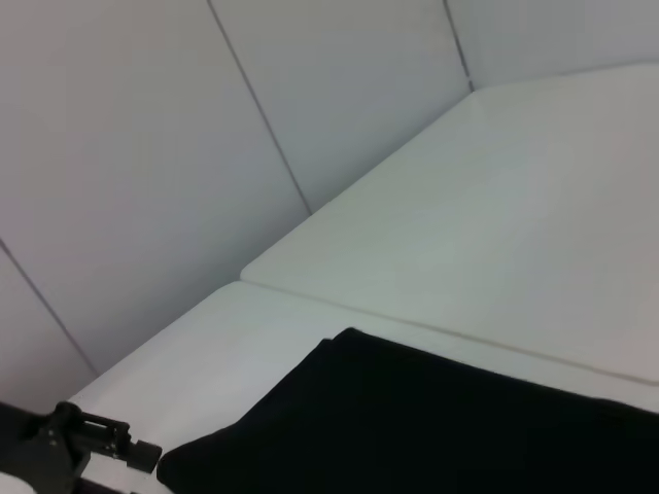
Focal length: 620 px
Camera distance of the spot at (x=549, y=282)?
0.550 m
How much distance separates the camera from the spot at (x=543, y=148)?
0.801 m
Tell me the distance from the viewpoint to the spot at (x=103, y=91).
0.789 m
